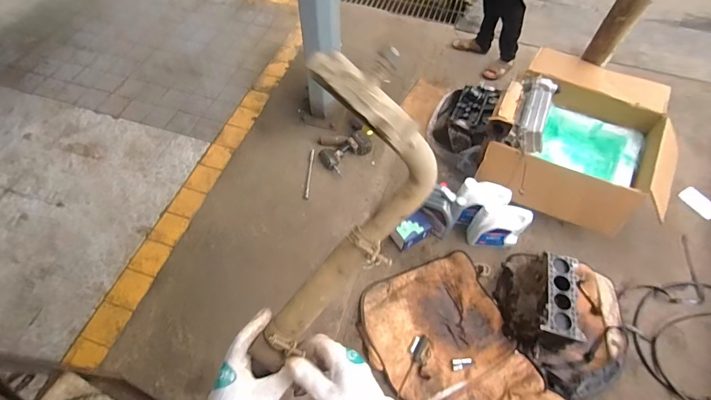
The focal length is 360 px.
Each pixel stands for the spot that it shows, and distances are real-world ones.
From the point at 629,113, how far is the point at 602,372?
126.9 centimetres

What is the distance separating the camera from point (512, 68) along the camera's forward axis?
2.372 metres

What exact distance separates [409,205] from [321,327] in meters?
1.188

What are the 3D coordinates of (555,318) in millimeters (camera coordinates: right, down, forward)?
(745, 440, 1347)

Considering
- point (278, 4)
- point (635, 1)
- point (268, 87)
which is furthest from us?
point (278, 4)

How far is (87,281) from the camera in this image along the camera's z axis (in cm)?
157.9

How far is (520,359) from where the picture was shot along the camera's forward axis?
1468 mm

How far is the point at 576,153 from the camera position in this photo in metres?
1.950

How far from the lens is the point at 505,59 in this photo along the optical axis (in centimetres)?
241.0

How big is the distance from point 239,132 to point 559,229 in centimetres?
179.9

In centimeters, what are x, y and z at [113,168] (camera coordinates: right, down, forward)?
(-126.2, -16.6, 188.5)

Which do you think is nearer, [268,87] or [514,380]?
[514,380]

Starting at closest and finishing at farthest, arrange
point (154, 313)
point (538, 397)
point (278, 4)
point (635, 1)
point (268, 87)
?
1. point (538, 397)
2. point (154, 313)
3. point (635, 1)
4. point (268, 87)
5. point (278, 4)

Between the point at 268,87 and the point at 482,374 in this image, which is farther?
the point at 268,87

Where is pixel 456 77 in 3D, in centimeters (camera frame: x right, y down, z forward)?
(66.5, -80.8, 237.8)

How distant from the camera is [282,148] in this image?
197.3 centimetres

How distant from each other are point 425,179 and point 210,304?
1.433 meters

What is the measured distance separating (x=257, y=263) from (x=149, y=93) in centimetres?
129.1

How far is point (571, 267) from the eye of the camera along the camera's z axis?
4.779ft

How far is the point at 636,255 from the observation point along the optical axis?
1684 mm

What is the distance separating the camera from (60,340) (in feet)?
4.843

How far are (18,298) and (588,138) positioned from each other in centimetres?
288.0

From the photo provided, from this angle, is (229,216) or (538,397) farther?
(229,216)
